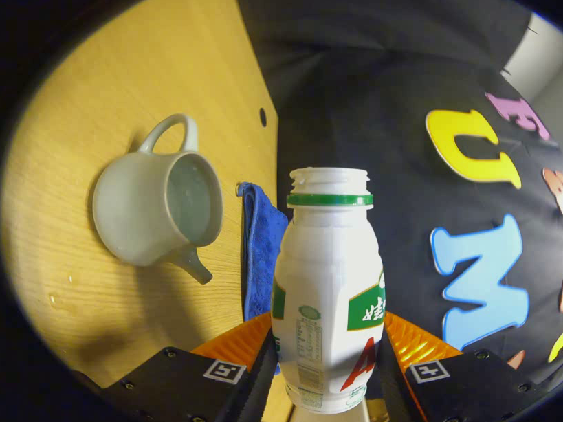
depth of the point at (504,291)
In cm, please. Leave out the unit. 27.3
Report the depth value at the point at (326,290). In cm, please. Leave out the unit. 8.1
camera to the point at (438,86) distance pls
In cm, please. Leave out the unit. 43.7
